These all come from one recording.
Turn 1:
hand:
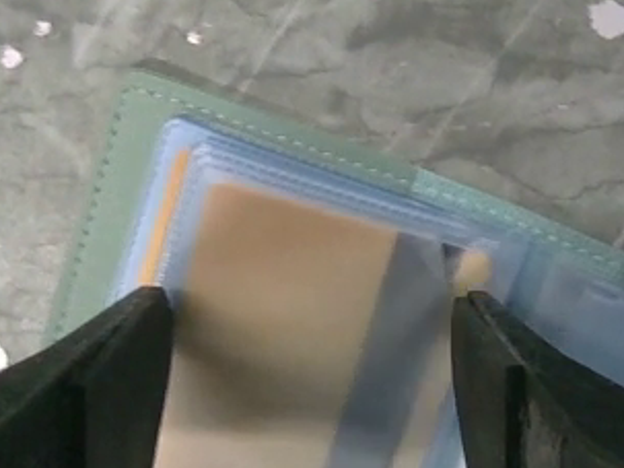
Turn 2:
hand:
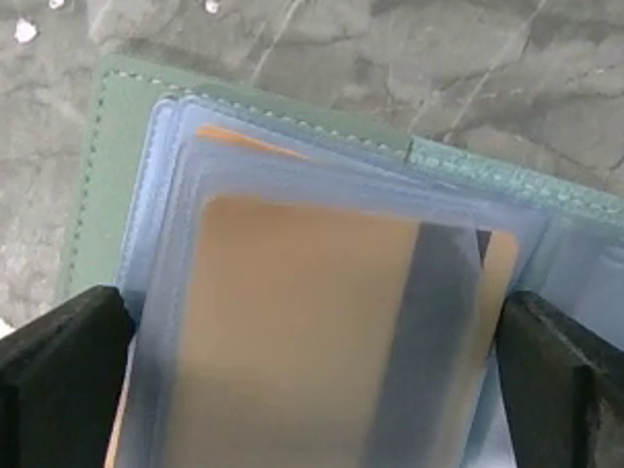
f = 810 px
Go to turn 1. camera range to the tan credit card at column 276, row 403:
16.8 cm
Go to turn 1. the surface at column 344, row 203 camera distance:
15.5 cm
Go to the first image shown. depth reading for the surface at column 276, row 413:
16.8 cm
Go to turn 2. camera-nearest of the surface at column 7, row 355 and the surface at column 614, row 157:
the surface at column 7, row 355
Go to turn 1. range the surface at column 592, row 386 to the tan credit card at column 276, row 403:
8.3 cm
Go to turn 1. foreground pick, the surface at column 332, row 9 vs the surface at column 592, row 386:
the surface at column 592, row 386
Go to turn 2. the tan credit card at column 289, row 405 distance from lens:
14.2 cm
